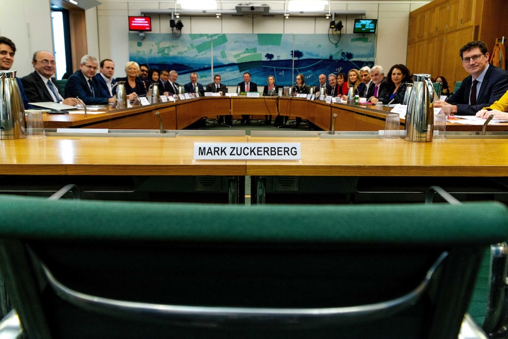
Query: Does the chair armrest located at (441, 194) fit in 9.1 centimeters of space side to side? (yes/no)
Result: yes
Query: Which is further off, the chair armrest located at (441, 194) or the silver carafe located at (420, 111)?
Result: the silver carafe
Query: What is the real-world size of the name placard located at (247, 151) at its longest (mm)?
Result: 305 millimeters
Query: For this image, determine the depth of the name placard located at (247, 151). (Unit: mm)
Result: 1654 millimeters
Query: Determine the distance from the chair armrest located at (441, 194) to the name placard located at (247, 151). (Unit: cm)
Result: 54.7 centimeters
